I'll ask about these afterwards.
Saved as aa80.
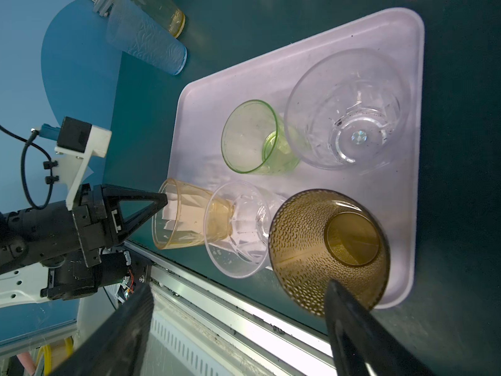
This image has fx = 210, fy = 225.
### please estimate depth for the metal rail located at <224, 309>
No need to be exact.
31 cm.

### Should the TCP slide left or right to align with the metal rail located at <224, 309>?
Left.

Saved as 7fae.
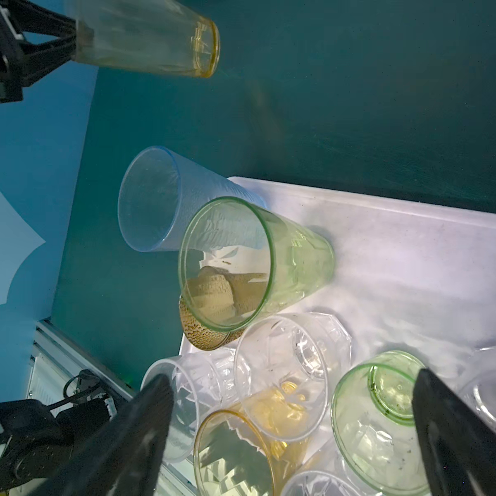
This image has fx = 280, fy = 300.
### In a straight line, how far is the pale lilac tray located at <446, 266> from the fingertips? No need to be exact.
20 cm.

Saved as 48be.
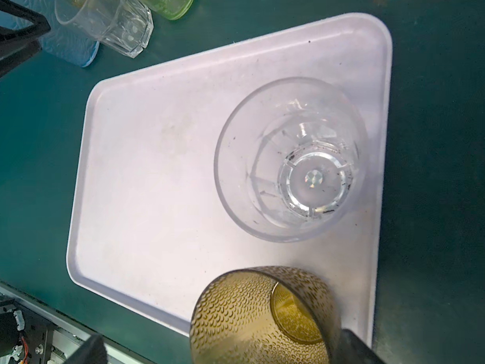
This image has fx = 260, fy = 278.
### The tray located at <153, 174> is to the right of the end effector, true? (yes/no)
No.

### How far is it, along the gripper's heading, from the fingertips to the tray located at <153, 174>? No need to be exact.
24 cm.

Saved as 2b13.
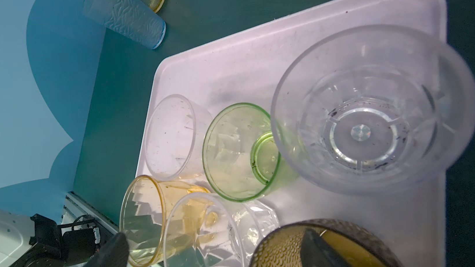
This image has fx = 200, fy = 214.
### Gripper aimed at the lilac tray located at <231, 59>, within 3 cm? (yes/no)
No.

